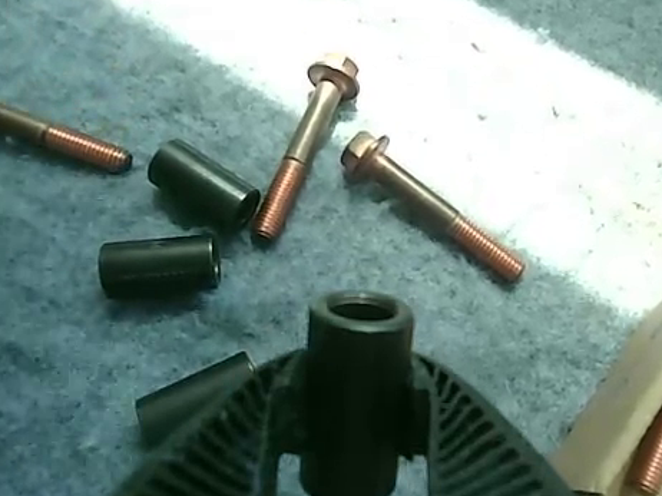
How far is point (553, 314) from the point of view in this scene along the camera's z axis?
0.217m

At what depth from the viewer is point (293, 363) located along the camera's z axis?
0.122 meters

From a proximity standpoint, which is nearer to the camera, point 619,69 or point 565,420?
point 565,420

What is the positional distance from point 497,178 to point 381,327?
137mm

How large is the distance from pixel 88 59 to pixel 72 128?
30 mm

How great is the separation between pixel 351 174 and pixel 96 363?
0.342 feet

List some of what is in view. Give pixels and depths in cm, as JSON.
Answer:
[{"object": "black sleeve", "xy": [361, 390], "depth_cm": 11.8}]

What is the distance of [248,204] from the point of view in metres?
0.219

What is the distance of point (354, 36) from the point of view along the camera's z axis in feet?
0.858

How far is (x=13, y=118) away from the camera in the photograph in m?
0.230

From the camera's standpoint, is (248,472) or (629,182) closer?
(248,472)

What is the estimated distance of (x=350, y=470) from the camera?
0.121 metres

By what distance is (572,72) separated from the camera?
259mm

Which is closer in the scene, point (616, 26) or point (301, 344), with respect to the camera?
point (301, 344)

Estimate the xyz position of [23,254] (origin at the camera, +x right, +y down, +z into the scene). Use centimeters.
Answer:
(-9.9, 0.2, 22.0)

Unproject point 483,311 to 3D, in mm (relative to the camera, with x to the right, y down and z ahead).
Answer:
(52, 22, 217)

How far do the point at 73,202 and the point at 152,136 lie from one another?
3.5 centimetres

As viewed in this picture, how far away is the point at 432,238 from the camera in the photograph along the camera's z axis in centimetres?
22.7
